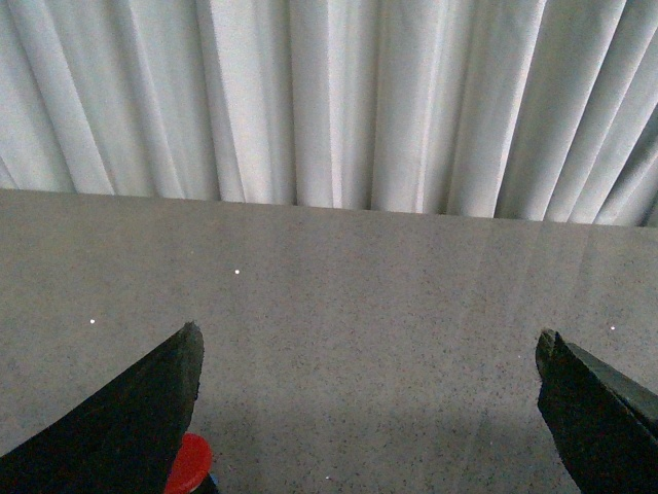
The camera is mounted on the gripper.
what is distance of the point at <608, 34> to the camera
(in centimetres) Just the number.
50.0

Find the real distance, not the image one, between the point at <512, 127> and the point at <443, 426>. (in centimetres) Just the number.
44.7

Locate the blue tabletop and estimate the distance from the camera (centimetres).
Not in the image

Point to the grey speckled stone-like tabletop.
<340, 298>

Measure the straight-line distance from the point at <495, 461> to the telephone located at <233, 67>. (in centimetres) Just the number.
Not in this picture

